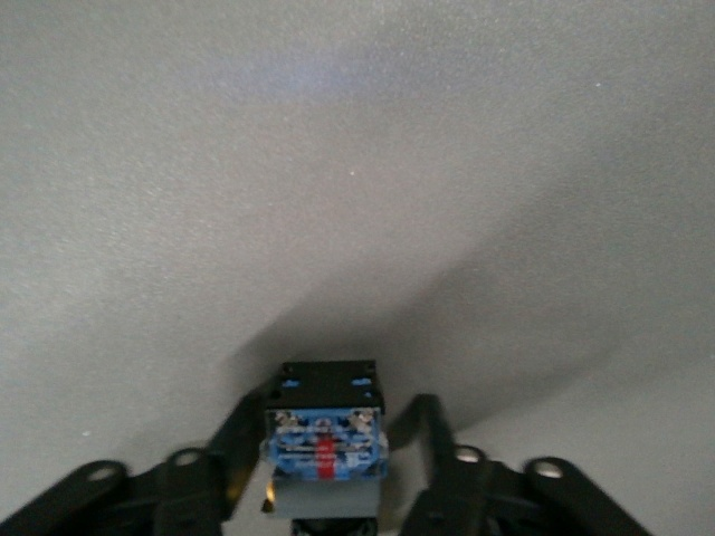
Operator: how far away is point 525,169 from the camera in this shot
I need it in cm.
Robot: Approximately 13.3 centimeters.
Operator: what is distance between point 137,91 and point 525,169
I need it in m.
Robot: My estimate is 0.118 meters.
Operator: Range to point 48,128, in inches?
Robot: About 5.0 inches from the camera.
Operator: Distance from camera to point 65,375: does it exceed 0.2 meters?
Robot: No.
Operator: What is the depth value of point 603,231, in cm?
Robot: 13.9 centimeters.
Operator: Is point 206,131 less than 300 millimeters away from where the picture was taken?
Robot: Yes.
